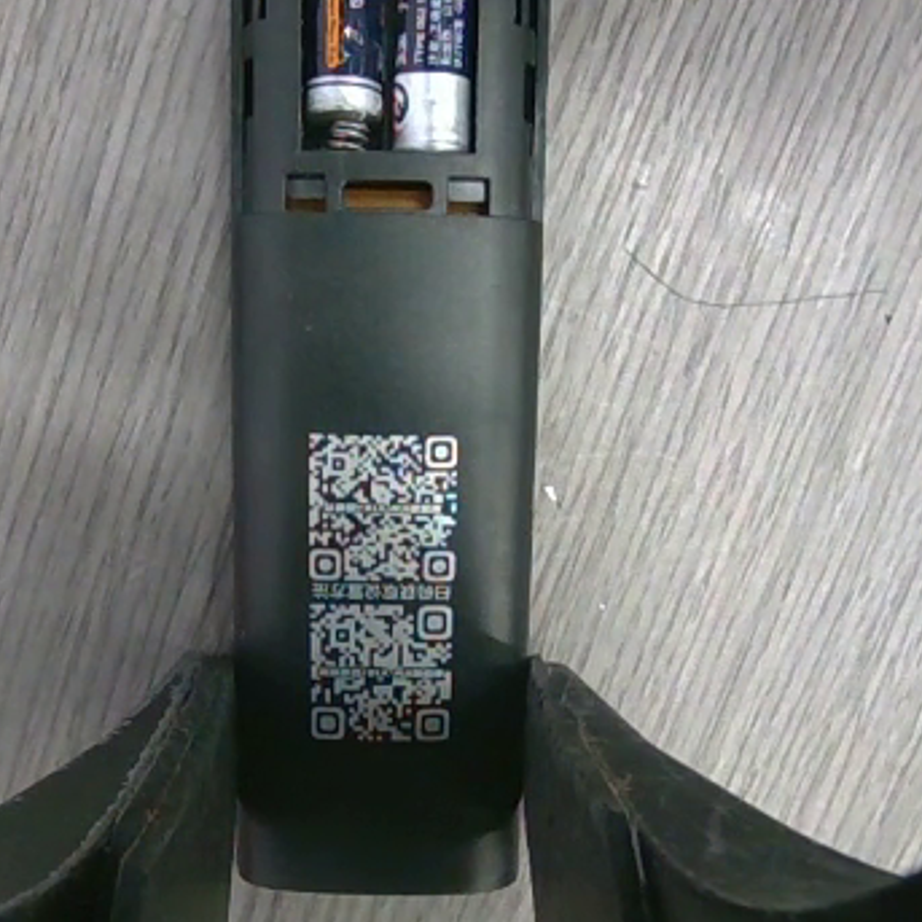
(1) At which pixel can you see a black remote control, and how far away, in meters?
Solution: (x=383, y=385), 0.132 m
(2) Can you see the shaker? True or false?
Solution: False
